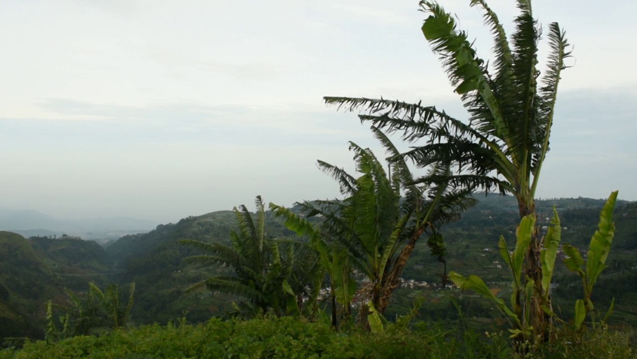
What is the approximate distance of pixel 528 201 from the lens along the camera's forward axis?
250 inches

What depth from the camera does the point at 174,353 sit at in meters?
4.76

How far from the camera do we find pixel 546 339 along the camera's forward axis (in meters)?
5.61

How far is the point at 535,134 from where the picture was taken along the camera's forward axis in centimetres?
649

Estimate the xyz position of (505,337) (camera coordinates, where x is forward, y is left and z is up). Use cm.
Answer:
(519, -202, -171)

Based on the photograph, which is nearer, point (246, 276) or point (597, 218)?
point (246, 276)

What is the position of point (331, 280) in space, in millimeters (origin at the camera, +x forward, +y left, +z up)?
(8598, -237, -1793)

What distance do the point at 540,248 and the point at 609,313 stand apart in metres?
1.13

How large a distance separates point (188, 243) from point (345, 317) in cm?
971

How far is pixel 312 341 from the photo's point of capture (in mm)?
5041

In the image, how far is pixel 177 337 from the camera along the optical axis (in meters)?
5.49

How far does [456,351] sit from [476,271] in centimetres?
5467

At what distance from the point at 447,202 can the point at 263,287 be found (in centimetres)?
790

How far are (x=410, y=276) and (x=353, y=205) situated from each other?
48926 millimetres

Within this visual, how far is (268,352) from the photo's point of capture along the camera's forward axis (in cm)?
494

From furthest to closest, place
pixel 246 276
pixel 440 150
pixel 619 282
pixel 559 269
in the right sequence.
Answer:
1. pixel 559 269
2. pixel 619 282
3. pixel 246 276
4. pixel 440 150

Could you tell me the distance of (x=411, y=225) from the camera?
10495 millimetres

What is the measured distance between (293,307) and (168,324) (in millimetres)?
6867

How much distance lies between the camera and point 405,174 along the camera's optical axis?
10.2 metres

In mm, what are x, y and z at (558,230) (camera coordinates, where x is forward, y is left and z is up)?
(5824, -2927, -620)

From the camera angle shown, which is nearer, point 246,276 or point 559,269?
point 246,276

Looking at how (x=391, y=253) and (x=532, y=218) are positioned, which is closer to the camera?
(x=532, y=218)

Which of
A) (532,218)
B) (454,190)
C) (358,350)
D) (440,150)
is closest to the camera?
(358,350)
